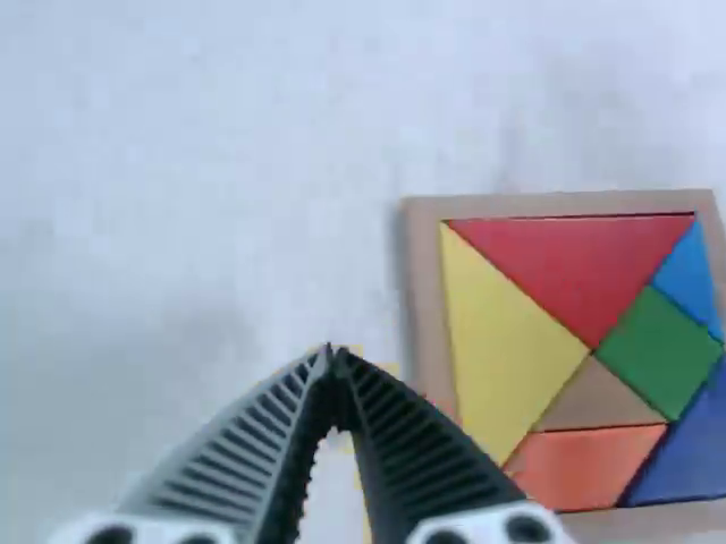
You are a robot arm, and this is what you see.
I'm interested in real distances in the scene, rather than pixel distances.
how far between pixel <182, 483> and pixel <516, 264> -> 12.5 cm
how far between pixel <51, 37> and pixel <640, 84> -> 22.3 cm
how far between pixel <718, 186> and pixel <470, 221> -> 10.4 cm
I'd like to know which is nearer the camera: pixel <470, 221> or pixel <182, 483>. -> pixel <182, 483>
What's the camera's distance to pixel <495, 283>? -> 16.9 cm
